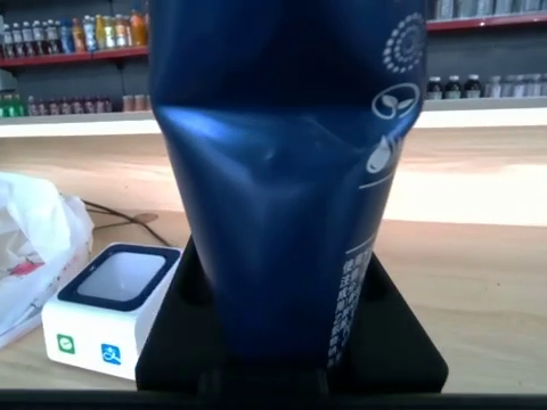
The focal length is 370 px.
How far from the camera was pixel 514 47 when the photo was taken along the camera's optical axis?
5.384 ft

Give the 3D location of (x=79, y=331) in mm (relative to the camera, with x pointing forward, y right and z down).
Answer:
(300, -163, 107)

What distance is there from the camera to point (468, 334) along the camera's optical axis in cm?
36.6

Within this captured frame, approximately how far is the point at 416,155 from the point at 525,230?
0.18m

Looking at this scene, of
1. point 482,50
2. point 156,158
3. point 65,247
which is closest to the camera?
point 65,247

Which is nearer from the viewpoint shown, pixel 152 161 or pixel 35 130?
pixel 35 130

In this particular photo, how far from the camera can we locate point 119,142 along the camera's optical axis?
2.075ft

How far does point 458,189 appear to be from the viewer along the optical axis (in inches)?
21.10

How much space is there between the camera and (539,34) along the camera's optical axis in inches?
63.51

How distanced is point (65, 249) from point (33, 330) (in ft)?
0.39

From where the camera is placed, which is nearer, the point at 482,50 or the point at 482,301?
the point at 482,301

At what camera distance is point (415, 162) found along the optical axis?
530mm

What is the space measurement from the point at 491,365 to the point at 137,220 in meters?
0.53

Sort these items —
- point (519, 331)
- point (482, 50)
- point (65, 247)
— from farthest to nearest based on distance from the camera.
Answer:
1. point (482, 50)
2. point (65, 247)
3. point (519, 331)

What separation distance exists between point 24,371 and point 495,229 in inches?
23.08

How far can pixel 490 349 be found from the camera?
13.70 inches

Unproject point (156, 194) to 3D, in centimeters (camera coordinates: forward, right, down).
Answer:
(65.7, -21.1, -2.0)

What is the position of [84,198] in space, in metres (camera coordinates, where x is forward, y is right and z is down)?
(0.691, -0.364, -0.012)

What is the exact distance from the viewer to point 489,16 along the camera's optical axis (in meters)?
1.59

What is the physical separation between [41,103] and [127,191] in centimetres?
180.2

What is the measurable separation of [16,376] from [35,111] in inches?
86.87

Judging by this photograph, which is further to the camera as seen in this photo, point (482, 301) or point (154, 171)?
point (154, 171)

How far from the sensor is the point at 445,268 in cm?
48.2
